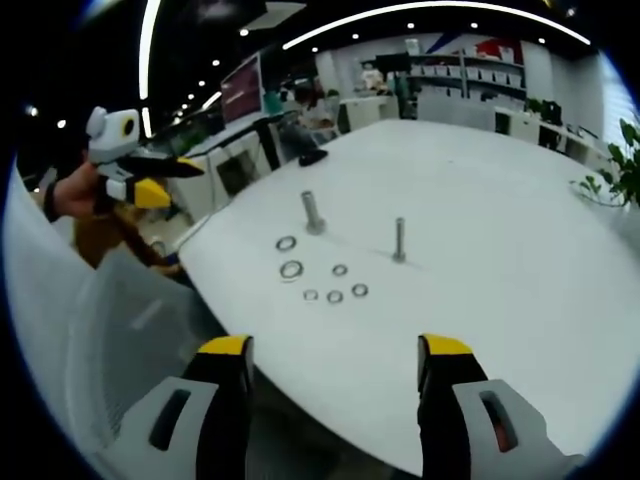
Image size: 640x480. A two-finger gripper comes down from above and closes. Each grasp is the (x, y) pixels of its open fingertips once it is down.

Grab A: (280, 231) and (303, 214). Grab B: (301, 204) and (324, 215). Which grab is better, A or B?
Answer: B

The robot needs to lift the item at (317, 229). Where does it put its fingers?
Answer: [[293, 214], [331, 206]]

